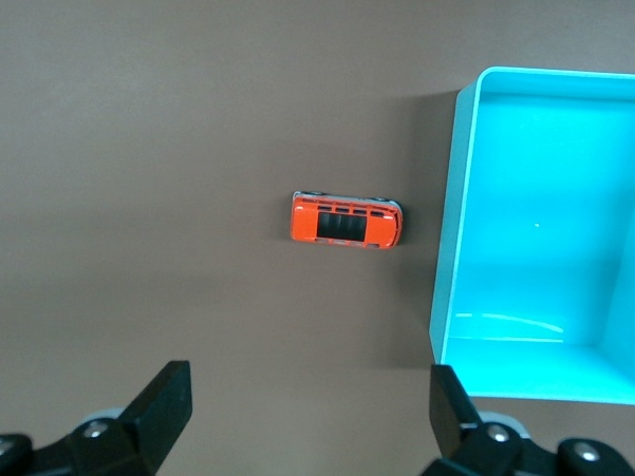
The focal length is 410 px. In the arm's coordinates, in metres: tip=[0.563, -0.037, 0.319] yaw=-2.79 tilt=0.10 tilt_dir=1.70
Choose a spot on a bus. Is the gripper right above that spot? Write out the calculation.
Bus: pixel (348, 222)
Going straight down, the gripper lands at: (333, 226)
Offset right in the picture ≈ 0.015 m
Offset up in the picture ≈ 0.004 m
Picture right, in the arm's axes = (cos(yaw), sin(yaw)) = (cos(-2.79), sin(-2.79)) = (-0.939, -0.344)
Picture up, in the arm's axes = (-sin(yaw), cos(yaw)) = (0.344, -0.939)
Move = offset right × picture right + offset up × picture up = 0.015 × (-0.939, -0.344) + 0.004 × (0.344, -0.939) = (-0.013, -0.009) m
New position = tip + move = (0.563, -0.037) + (-0.013, -0.009) = (0.550, -0.046) m
Length of the move = √((-0.013)² + (-0.009)²) = 0.016 m
Lined up (within 0.02 m)? 0.016 < 0.02, so yes
